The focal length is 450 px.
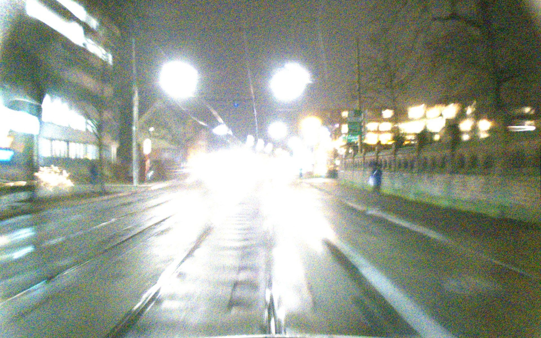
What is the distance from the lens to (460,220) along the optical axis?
13137mm

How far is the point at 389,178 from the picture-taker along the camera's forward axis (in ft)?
79.6

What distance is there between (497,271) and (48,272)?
6.97m

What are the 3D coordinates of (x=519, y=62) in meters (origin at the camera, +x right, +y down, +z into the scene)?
(12.65, -5.12, 23.56)

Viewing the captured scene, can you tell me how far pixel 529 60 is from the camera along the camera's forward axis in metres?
21.3

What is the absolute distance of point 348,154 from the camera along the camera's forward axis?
37113 millimetres

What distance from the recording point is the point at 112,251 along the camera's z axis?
8595 mm

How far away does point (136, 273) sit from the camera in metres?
6.69

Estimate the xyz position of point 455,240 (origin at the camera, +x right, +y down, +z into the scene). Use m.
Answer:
(3.96, 1.55, 9.95)

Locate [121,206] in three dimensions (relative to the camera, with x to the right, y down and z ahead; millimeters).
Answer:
(-6232, 1567, 18489)

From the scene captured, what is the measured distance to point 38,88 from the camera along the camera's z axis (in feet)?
58.1

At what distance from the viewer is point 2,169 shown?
989 inches

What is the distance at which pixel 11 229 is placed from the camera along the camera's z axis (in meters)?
11.9

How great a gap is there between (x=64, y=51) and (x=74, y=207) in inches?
249

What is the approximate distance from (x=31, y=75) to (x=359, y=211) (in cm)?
1375

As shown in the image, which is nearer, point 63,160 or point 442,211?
point 442,211

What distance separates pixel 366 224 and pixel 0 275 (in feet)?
31.2

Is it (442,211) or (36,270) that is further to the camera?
(442,211)

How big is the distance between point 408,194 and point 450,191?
484 centimetres

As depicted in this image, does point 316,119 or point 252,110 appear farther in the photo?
point 316,119

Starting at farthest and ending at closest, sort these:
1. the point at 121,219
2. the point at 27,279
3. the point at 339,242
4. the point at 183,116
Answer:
the point at 183,116 → the point at 121,219 → the point at 339,242 → the point at 27,279

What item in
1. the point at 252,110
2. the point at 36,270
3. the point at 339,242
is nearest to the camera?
the point at 36,270

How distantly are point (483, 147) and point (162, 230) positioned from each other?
9.79m
